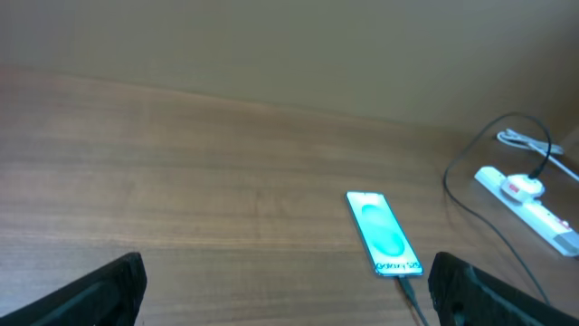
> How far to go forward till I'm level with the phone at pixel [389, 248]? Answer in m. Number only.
0.237
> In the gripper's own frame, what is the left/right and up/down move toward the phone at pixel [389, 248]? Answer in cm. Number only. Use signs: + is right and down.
13.5, 20.6
